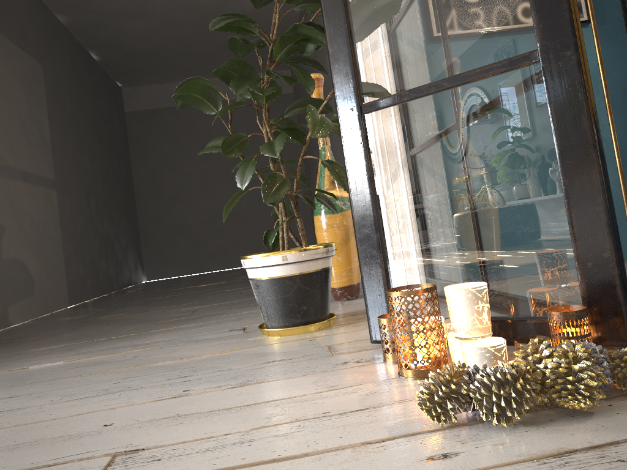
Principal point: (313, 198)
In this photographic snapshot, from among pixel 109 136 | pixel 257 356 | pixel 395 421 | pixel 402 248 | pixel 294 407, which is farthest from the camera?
pixel 109 136

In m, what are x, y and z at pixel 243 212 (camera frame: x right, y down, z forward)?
(-1.09, 0.22, 8.40)

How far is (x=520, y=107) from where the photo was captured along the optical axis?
4.08ft

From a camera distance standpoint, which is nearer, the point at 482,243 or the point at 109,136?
the point at 482,243

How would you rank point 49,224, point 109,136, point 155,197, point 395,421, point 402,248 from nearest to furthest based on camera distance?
point 395,421 → point 402,248 → point 49,224 → point 109,136 → point 155,197

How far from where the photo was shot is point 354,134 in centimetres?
152

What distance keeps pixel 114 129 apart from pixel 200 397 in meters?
6.91

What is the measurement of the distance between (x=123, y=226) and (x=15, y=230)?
3.29 metres

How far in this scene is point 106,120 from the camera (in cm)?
720

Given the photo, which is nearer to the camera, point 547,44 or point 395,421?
point 395,421

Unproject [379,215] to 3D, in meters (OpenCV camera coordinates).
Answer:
(0.18, 0.05, 1.49)

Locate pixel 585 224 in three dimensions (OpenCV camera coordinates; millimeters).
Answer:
(582, 58, 1158)

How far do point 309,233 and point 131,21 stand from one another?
4.01 metres

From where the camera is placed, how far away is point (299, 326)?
187 centimetres

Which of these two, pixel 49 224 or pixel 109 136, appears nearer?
pixel 49 224

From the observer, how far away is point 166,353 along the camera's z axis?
1.87 metres

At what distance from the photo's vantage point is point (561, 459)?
701 mm

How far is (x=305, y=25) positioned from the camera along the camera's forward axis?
72.7 inches

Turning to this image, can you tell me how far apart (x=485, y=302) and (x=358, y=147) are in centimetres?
64

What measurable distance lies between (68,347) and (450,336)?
1.88 meters

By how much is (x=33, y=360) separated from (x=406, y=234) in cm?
163

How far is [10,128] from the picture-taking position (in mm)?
4217

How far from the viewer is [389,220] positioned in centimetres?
147
